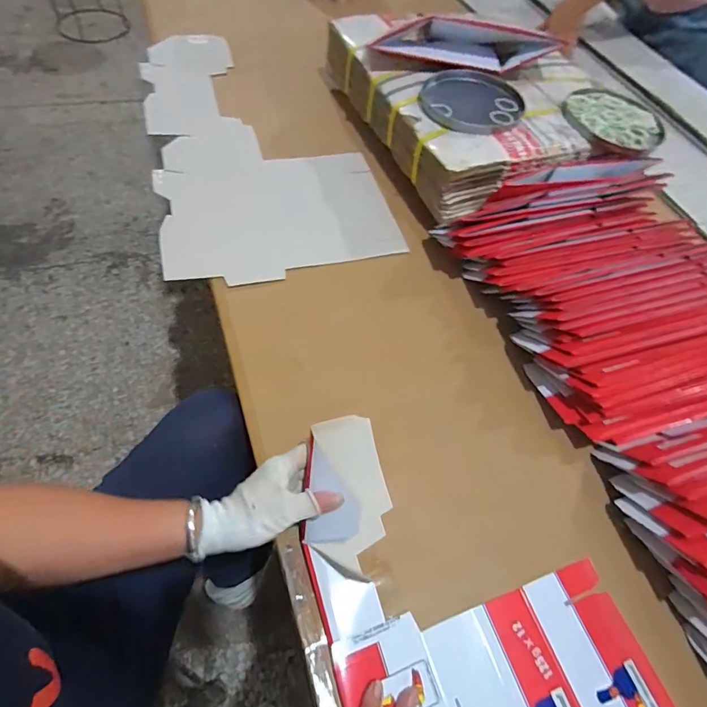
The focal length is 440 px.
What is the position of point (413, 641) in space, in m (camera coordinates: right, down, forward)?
(0.057, 0.273, 0.419)

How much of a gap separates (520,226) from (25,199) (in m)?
1.914

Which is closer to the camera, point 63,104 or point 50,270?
point 50,270

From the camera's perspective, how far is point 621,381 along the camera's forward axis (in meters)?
0.526

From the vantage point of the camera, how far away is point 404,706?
1.264ft

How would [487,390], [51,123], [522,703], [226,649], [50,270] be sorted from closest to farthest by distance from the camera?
[522,703] < [487,390] < [226,649] < [50,270] < [51,123]

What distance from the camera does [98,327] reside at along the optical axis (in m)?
1.415

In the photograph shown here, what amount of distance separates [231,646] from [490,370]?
2.842 feet

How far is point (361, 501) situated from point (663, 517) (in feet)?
1.019

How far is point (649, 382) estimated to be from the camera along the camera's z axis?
53.3 cm

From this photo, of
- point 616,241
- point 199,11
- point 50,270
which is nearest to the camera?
point 616,241

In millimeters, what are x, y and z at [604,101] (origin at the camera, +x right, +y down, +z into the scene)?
(432, -433, 759)

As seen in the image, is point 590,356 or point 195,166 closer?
point 590,356

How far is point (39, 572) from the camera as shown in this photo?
0.348m

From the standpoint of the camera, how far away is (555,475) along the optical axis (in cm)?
52.5

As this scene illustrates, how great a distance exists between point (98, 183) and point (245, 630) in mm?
1731

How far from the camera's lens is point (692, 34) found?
1.152 m

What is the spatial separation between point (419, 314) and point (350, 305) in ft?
0.340

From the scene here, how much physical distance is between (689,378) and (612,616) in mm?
295

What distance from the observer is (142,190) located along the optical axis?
1.789 metres

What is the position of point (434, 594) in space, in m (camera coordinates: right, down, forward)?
(0.082, 0.244, 0.447)

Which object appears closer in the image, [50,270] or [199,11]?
[199,11]

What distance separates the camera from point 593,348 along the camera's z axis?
526 mm
